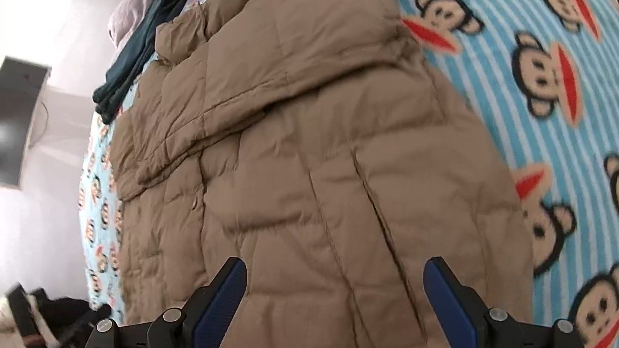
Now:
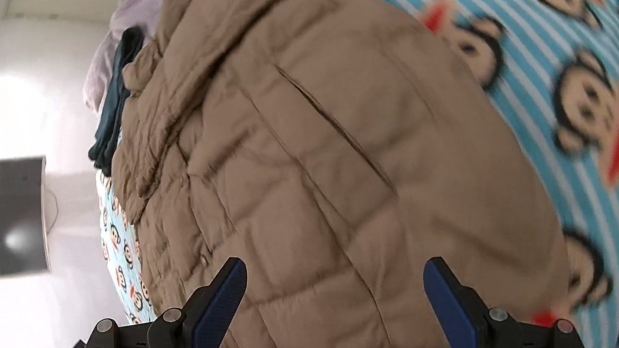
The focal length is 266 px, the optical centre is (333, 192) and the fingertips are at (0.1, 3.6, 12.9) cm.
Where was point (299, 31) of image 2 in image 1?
[393, 127]
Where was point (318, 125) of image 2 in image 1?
[383, 262]
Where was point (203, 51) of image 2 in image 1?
[266, 78]
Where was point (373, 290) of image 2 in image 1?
out of view
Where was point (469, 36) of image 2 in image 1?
[546, 218]
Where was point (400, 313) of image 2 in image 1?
out of view
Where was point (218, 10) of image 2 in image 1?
[299, 32]
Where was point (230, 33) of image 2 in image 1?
[307, 77]
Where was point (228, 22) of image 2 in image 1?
[310, 62]
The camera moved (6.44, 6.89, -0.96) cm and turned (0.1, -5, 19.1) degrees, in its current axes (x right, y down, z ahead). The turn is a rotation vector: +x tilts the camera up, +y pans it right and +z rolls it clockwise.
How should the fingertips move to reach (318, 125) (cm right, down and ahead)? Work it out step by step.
In image 1: (383, 262)
Lens distortion: small
Corrected for the turn = (383, 262) rotated by (-0.1, 5, -19.1) degrees = (428, 240)
Disparity in y = 240 − 125 = 115 px
Pixels from centre = 240 − 192 = 48 px
Depth = (focal length × move down − pixels from centre × move ahead) / disparity = (266 × 6.89 − 48 × (-0.96)) / 115 = (1832.74 − (-46.08)) / 115 = 1878.82 / 115 = 16.3 cm
Right of the camera = (x − centre x) × depth / focal length = (318 − 333) × 16.3 / 266 = -0.9 cm
Down from the camera = (y − centre y) × depth / focal length = (125 − 192) × 16.3 / 266 = -4.1 cm
Offset = (right, down, depth) − fingertips = (-0.9, -4.1, 16.3) − (0.1, 3.6, 12.9) = (-1.0, -7.7, 3.4) cm
Is that point where the fingertips would close? no
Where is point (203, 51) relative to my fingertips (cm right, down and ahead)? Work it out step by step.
In image 1: (266, 78)
Lens distortion: too large to triangulate
Estimated depth ≈ 21.6 cm
Right of the camera ≈ -13.1 cm
Down from the camera ≈ -14.3 cm
Offset = (right, down, depth) − fingertips = (-13.1, -14.3, 21.6) − (0.1, 3.6, 12.9) = (-13.2, -17.9, 8.7) cm
Is that point where the fingertips would close? no
